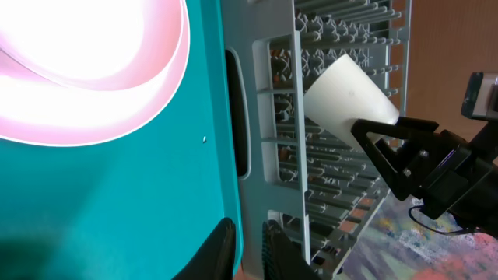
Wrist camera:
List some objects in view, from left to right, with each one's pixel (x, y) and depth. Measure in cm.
- pink bowl: [35, 109]; 16.8 cm
- pink bowl: [92, 44]; 19.2 cm
- gray dish rack: [323, 191]; 37.6 cm

